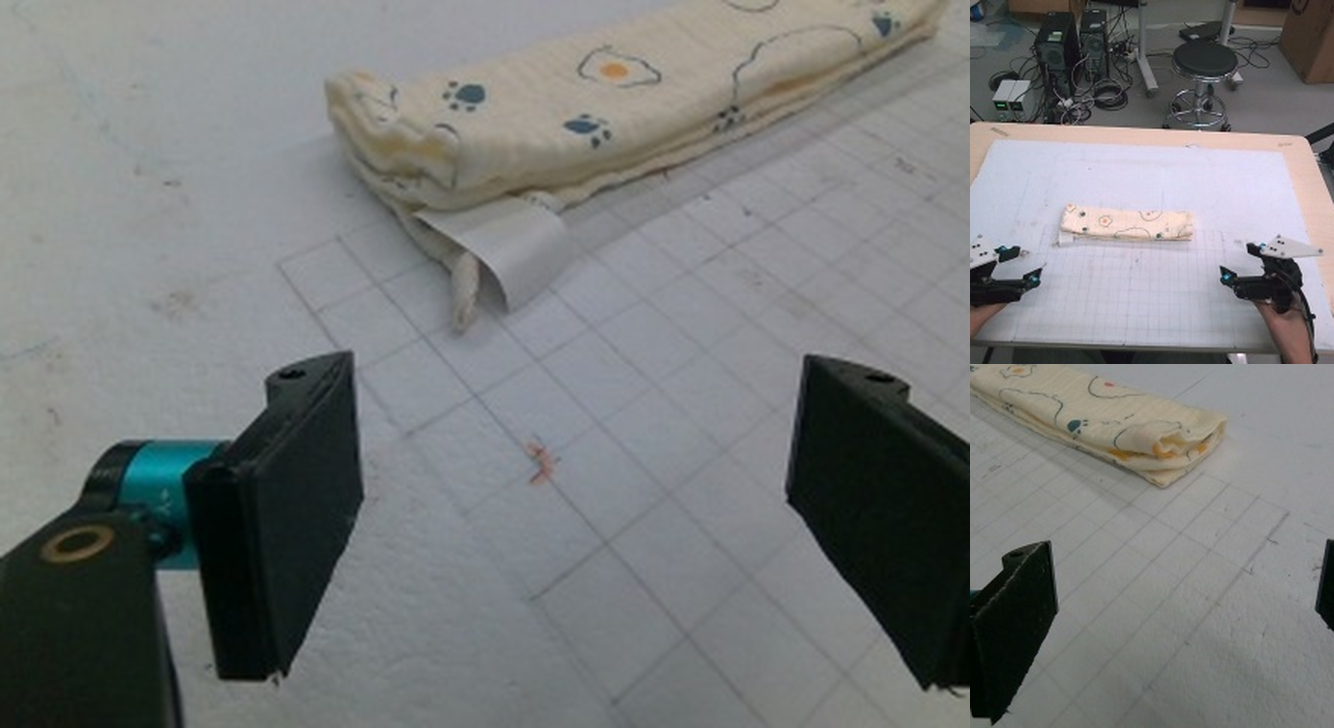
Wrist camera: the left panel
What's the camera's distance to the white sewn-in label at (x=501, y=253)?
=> 18.0cm
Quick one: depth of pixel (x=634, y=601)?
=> 13.3cm
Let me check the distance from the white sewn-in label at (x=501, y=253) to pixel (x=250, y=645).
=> 13.0cm
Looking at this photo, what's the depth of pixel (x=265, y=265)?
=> 19.2cm
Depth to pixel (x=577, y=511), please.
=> 14.6cm
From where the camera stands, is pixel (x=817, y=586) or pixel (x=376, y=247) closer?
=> pixel (x=817, y=586)
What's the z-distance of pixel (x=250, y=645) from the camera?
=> 6.8cm
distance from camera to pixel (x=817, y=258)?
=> 20.1cm
